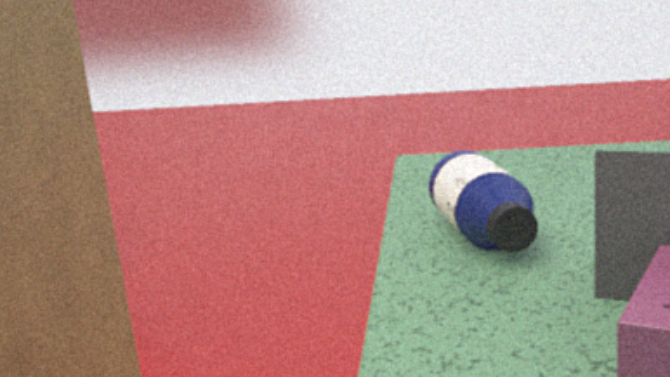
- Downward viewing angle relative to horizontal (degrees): 16
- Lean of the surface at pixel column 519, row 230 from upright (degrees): 0
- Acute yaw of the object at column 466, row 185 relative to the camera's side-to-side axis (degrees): 81
